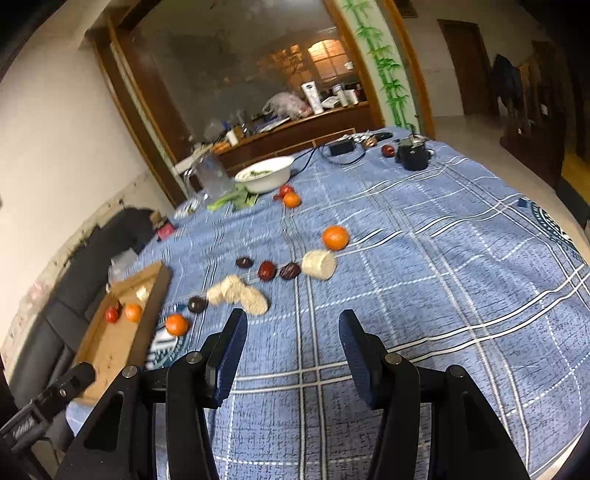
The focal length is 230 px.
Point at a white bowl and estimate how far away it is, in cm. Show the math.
Position in the image: (273, 180)
Opposite edges: (242, 183), (290, 167)
Size in the image = √((290 − 242)² + (183 − 167)²) = 51 px
True size ≈ 12.0 cm
Depth = focal length × true size ÷ size in the image = 230 × 12.0 ÷ 51 = 54.1 cm
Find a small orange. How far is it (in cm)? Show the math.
Position in the image: (335, 237)
Opposite edges: (328, 227), (343, 248)
Size in the image = √((343 − 328)² + (248 − 227)²) = 26 px
True size ≈ 3.3 cm
Depth = focal length × true size ÷ size in the image = 230 × 3.3 ÷ 26 = 29.2 cm
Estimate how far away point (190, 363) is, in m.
0.073
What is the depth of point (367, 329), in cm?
18.8
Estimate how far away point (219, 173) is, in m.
0.577
